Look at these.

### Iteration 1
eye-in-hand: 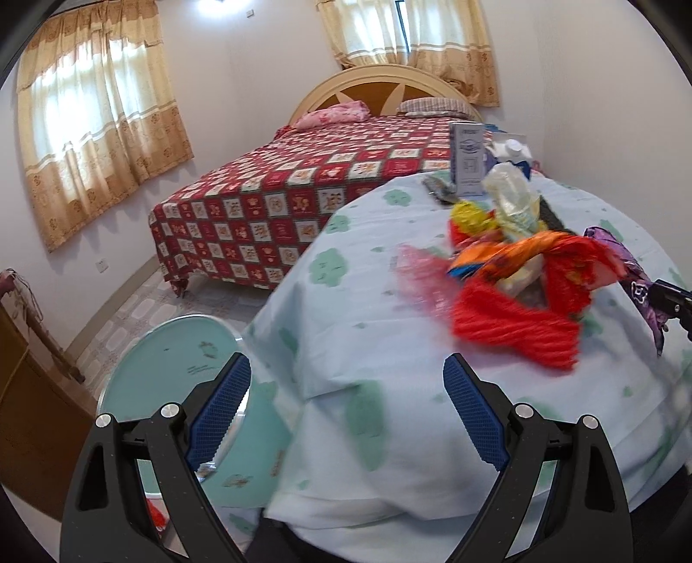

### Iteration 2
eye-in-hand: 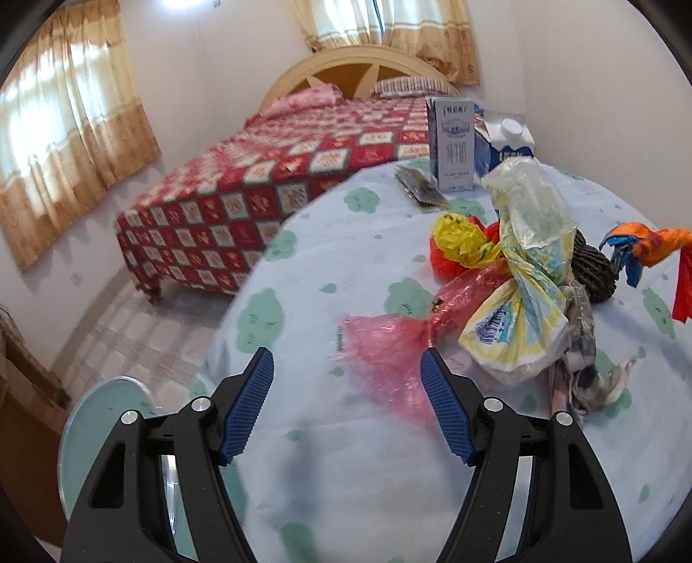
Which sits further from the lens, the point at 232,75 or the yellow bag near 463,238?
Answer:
the point at 232,75
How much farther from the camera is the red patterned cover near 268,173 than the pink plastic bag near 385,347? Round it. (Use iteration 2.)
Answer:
44cm
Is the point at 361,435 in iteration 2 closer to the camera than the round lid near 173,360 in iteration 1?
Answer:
yes
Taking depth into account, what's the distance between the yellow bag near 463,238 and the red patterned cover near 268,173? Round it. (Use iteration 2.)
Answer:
56cm
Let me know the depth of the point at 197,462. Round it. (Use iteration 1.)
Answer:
6cm
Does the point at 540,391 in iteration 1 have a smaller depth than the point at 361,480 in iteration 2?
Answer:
no
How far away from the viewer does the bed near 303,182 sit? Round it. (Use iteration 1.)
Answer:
71cm
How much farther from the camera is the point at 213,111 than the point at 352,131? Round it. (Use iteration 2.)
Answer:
150cm
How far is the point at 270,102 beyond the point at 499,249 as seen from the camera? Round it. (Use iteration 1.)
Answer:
218cm
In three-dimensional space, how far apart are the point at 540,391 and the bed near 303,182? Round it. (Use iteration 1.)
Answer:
73cm
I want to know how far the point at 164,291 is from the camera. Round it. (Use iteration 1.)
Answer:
153cm
